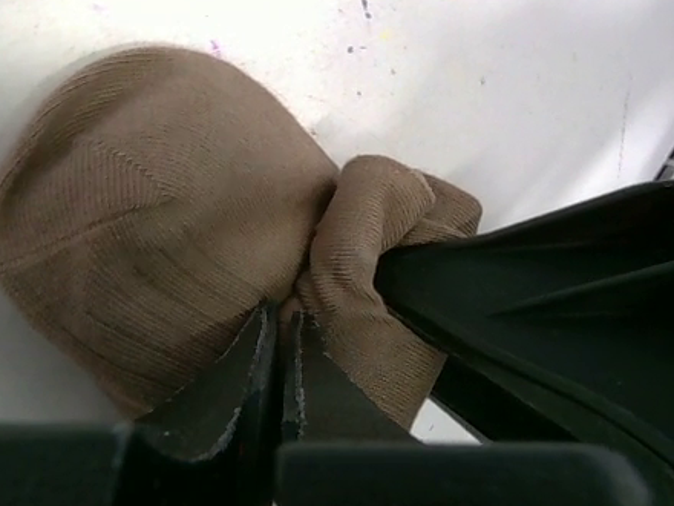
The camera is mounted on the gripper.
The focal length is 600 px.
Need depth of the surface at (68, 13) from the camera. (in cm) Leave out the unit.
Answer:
11.7
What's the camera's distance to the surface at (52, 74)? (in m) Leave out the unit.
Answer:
0.115
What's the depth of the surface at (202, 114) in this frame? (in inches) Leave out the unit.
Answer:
5.2
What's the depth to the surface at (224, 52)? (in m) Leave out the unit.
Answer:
0.147
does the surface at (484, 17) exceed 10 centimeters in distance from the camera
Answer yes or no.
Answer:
yes
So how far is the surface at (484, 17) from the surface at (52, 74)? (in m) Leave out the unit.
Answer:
0.181
